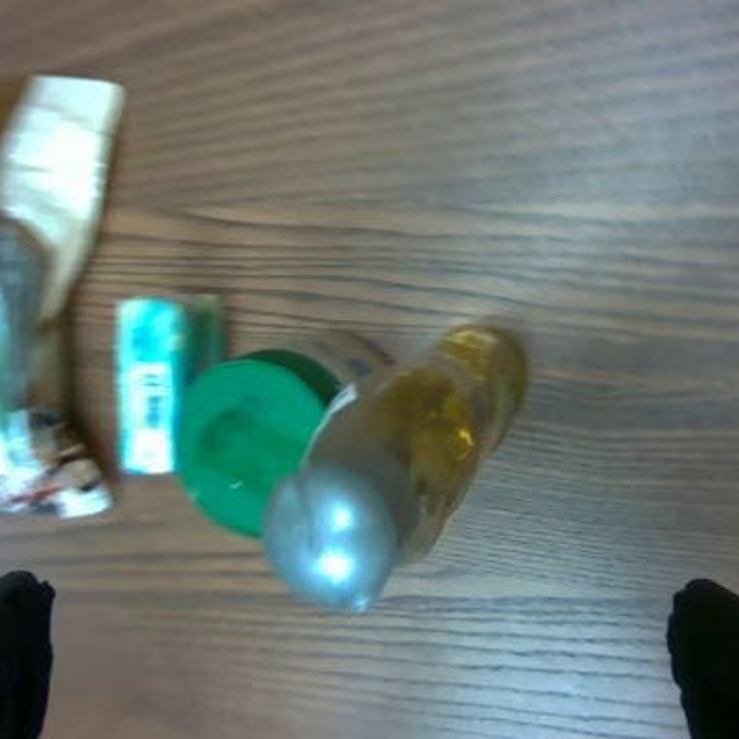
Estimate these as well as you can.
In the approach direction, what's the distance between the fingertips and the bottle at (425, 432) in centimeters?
7.8 centimeters
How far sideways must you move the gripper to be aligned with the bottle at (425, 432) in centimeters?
1.2 centimeters right
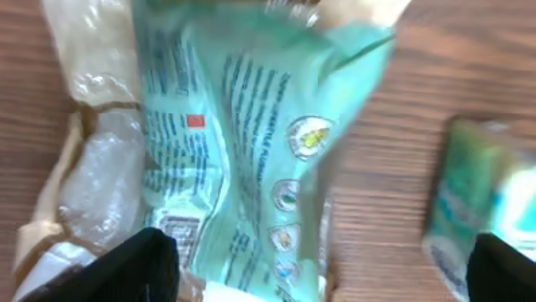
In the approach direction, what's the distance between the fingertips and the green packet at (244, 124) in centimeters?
3.0 centimeters
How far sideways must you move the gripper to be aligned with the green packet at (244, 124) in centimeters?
1.9 centimeters left
